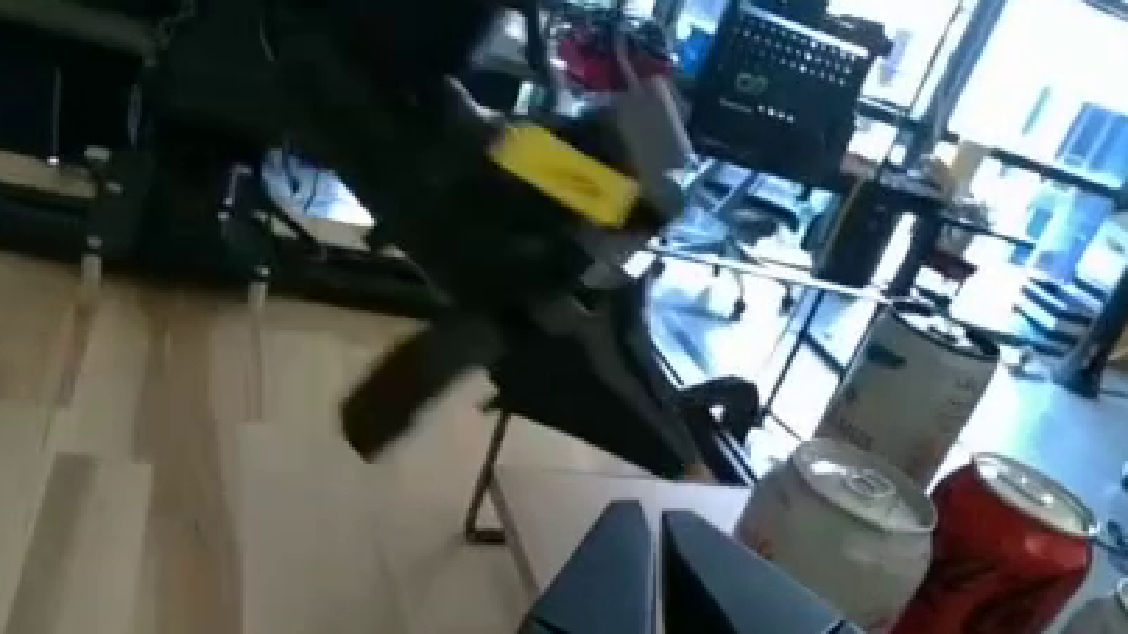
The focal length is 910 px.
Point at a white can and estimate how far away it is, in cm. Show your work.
Pixel: (836, 520)
Endpoints: (773, 472), (920, 579)
Size in the image = √((920 - 773)² + (579 - 472)²) = 182 px
Actual size ≈ 5.9 cm
Depth = focal length × actual size / size in the image = 910 × 5.9 / 182 = 29.5 cm
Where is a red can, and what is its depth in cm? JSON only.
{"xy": [1014, 526], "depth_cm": 34.0}
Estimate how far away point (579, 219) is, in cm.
31.5
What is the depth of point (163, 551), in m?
0.410
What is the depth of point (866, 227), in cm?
367.3
